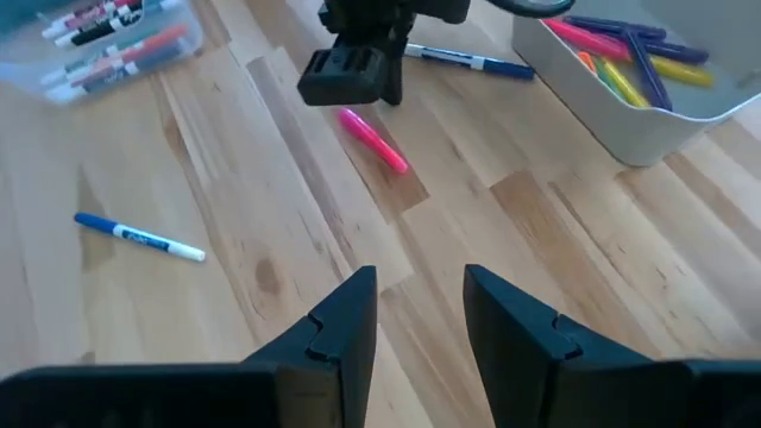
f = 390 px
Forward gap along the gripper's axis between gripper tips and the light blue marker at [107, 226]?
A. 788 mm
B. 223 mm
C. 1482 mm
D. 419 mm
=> B
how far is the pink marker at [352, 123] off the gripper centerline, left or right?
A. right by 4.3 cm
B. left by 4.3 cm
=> B
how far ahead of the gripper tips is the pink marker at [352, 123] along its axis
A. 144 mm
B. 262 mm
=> B
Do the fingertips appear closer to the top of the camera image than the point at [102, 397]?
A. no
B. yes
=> B
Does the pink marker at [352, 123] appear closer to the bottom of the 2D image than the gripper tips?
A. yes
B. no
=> B
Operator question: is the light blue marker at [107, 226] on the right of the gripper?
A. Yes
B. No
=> B
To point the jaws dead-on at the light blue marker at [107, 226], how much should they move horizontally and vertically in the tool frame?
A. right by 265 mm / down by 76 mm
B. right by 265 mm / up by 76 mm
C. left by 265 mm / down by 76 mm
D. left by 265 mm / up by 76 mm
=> C
